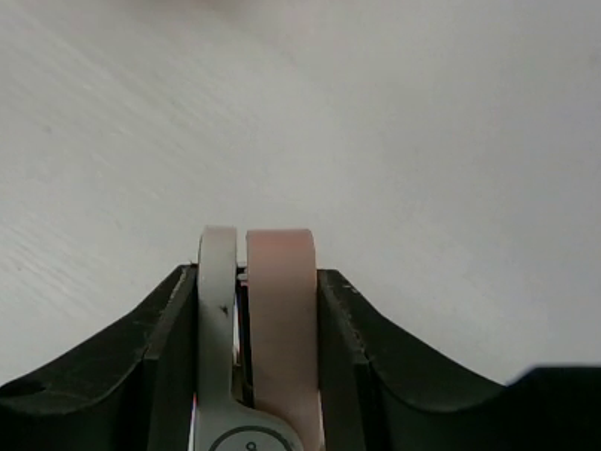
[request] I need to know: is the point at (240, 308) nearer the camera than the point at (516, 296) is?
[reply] Yes
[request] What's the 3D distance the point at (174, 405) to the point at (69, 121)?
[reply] 6.9 inches
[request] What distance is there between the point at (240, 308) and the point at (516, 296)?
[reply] 6.7 inches
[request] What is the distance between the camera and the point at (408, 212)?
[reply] 10.1 inches
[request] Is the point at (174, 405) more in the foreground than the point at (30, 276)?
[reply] Yes
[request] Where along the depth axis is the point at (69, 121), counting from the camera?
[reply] 9.6 inches
